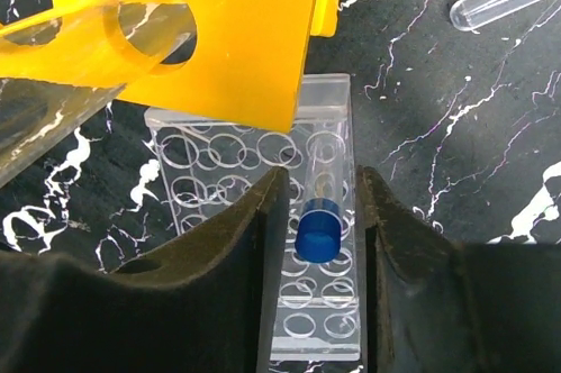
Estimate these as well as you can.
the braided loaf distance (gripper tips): Not in view
upright blue-capped tube position in the image: (x=318, y=230)
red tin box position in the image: Can't see any red tin box
